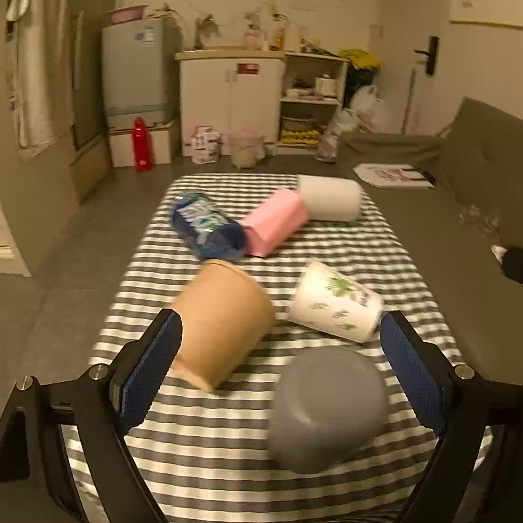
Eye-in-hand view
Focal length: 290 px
Prompt: If a crop box centered on the white roll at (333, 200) were slid until it was centered on the brown paper cup, would it slide left or right?
Response: left

Prompt: Reading the picture as a north-up map, is the brown paper cup further north than the white roll?
Response: no

Prompt: Were the wrist camera rolled upside down about its lens axis, would the brown paper cup show up to the right or left of the white roll?
Response: right

